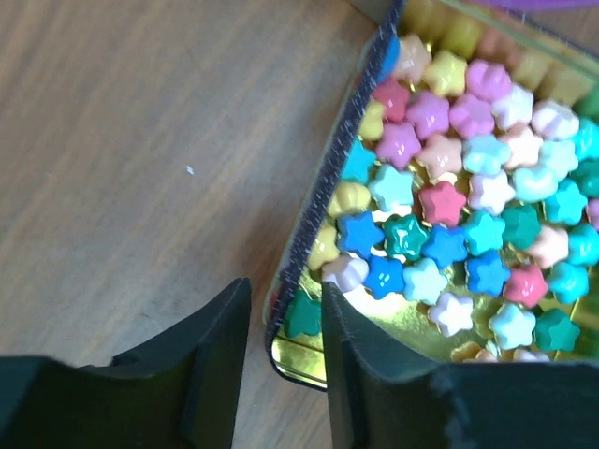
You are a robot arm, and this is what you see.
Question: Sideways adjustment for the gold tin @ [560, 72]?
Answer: About 12.7 cm to the right.

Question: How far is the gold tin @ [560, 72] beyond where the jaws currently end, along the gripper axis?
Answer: It's 8.4 cm.

